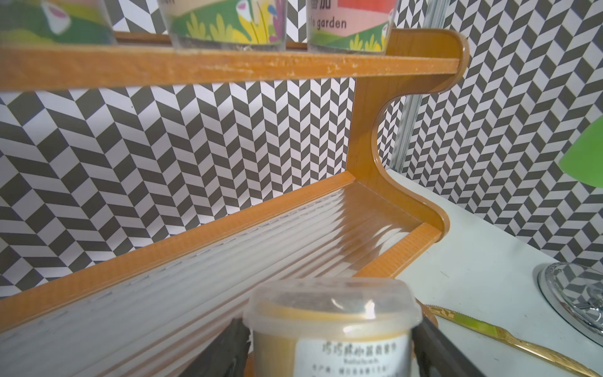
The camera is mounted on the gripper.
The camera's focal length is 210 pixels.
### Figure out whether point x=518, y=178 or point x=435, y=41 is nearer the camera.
point x=435, y=41

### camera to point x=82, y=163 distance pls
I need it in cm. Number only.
27.6

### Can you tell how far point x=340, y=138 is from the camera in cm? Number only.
55.5

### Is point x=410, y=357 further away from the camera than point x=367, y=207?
no

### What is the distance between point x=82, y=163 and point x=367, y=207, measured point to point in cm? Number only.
37.3

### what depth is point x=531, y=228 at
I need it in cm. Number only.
46.5

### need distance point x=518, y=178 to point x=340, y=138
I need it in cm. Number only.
40.2

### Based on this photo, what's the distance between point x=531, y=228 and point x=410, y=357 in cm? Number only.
58.8

